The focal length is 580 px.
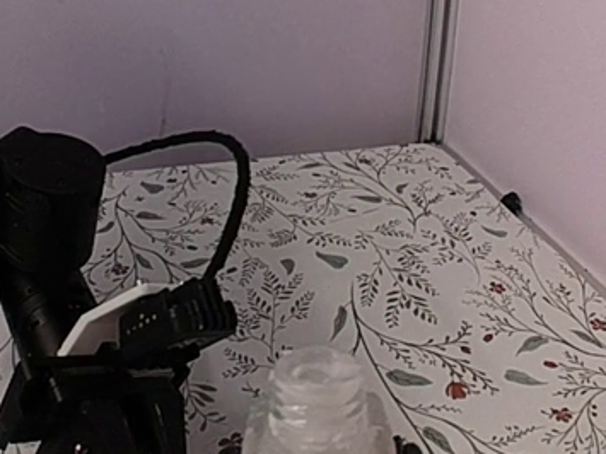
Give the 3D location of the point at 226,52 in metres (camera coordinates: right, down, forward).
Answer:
(-0.093, -0.208, 0.670)

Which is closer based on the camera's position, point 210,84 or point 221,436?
point 221,436

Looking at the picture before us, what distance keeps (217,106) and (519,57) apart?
362mm

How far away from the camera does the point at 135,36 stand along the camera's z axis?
632 millimetres

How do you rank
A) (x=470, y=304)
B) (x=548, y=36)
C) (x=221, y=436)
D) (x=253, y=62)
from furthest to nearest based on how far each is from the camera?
1. (x=253, y=62)
2. (x=548, y=36)
3. (x=470, y=304)
4. (x=221, y=436)

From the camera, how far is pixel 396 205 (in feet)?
1.929

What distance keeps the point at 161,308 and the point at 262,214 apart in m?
0.338

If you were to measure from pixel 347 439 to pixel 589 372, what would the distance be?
37.6 centimetres

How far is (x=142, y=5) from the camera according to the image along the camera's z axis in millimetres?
616

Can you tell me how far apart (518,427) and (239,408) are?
7.02 inches

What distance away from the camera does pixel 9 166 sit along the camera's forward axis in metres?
0.274

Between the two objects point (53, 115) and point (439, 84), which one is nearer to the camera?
point (53, 115)

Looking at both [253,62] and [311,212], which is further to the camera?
[253,62]

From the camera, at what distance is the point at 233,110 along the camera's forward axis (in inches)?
27.91

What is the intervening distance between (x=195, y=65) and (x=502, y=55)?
1.180 feet

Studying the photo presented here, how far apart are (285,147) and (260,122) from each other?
0.051 meters

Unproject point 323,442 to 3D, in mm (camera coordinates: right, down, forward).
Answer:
(3, 28, 71)

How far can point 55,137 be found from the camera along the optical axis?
309 millimetres

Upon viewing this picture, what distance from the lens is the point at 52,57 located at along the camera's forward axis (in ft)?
2.028

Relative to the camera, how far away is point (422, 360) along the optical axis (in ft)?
1.308

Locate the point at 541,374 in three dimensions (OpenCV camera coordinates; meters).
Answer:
(0.168, 0.107, 0.382)

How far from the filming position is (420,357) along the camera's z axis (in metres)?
0.402

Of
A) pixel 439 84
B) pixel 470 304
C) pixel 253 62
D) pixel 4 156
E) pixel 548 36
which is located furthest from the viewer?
pixel 439 84
